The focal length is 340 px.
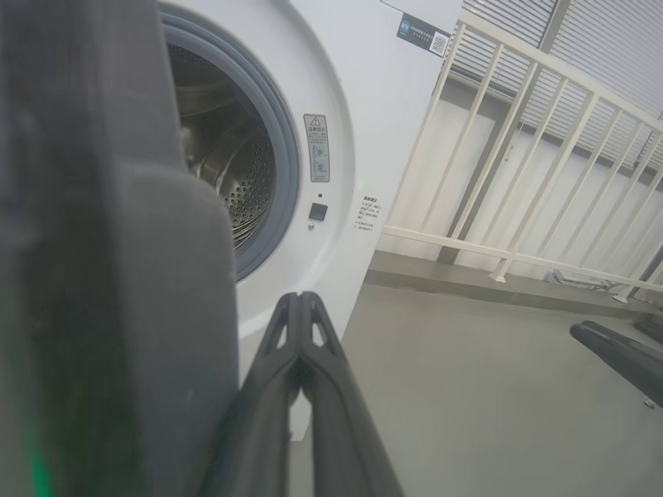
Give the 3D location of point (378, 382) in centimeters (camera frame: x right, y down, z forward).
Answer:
(12.3, 35.8, 89.2)

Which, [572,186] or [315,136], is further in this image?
[572,186]

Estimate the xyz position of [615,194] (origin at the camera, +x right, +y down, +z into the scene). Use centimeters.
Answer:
(147.6, -28.2, 184.6)

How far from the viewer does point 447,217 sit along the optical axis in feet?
5.51

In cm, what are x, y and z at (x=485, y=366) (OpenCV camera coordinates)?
(51.0, 39.3, 113.7)

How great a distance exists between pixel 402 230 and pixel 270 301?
3.715 ft

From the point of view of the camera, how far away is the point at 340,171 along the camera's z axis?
1.474 ft

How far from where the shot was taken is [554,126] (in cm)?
154.3

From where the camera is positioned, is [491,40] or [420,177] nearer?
[491,40]

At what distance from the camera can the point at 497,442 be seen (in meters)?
0.83

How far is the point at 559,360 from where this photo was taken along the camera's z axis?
1347 millimetres

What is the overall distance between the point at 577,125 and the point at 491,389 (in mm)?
1149

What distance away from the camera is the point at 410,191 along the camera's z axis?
1.54 m

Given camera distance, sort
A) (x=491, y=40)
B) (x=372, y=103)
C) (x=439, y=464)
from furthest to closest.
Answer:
1. (x=491, y=40)
2. (x=439, y=464)
3. (x=372, y=103)

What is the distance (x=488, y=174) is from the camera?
1.61 m

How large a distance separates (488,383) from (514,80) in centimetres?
117.9

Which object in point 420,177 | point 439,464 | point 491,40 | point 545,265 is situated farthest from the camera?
point 545,265

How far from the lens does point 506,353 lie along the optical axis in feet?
4.15

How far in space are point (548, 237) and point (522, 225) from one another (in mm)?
227

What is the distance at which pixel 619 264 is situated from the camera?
6.899 feet

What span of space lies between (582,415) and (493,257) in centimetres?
96.3

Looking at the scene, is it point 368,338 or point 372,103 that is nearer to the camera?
point 372,103

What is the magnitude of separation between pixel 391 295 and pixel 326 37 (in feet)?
3.85
